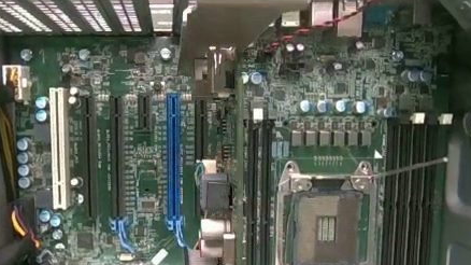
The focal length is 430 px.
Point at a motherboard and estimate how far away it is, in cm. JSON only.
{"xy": [126, 145], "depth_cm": 31.2}
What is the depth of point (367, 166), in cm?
31.8
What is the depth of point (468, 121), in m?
0.296
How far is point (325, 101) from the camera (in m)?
0.310
